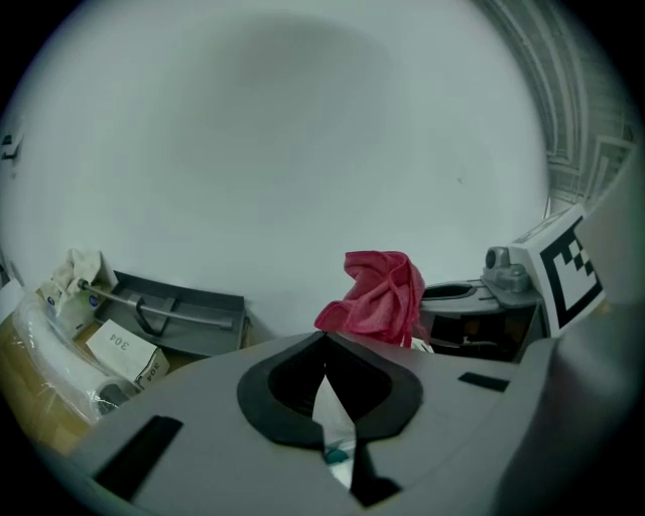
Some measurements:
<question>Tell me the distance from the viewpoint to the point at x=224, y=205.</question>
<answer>Its depth is about 190mm.</answer>
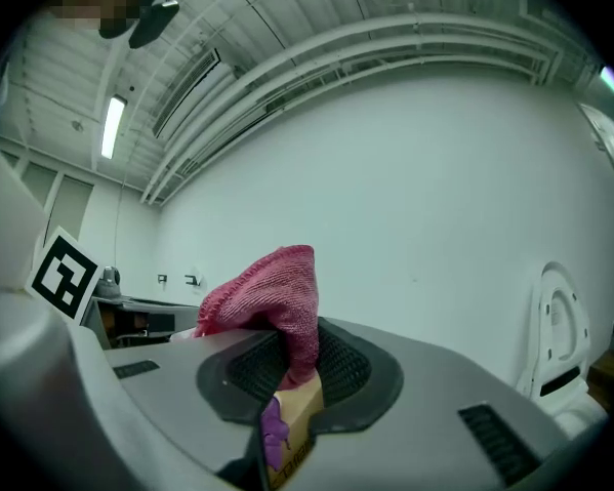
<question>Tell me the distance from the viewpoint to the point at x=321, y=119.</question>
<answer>Its depth is about 1032mm.</answer>
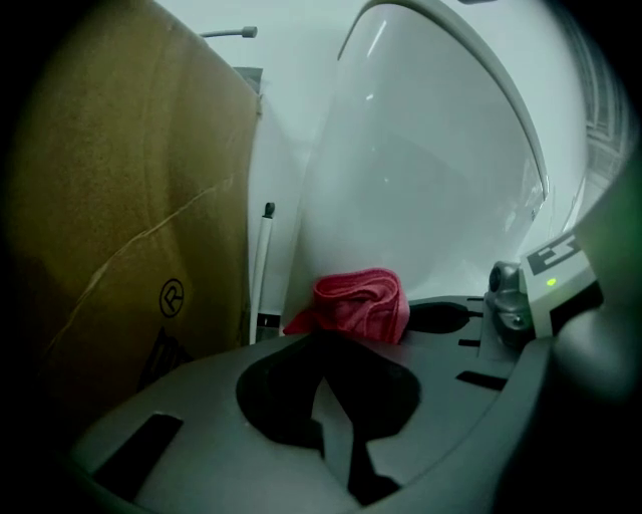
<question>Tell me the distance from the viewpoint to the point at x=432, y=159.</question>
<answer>Its depth is about 243mm.</answer>
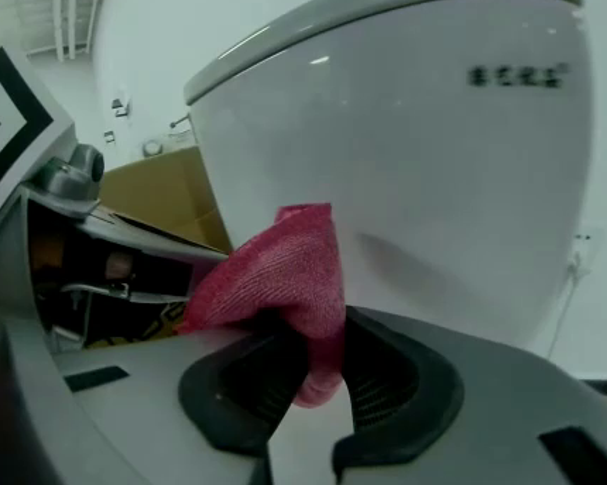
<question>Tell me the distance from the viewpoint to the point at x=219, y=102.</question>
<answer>Its depth is about 173mm.</answer>
